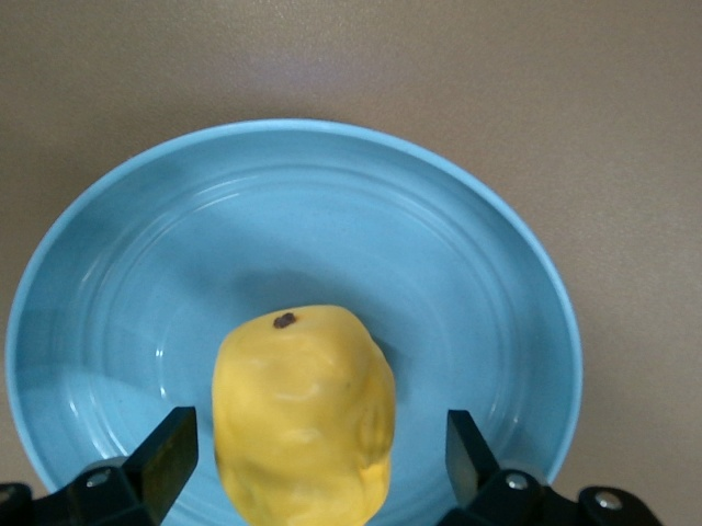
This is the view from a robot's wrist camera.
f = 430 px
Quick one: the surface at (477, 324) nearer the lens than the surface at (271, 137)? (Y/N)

N

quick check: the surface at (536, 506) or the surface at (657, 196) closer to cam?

the surface at (536, 506)

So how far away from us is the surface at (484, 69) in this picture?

14 centimeters

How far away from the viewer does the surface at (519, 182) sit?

15 centimeters

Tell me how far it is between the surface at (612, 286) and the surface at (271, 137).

14 centimeters

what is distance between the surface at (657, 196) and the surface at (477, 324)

8 centimeters

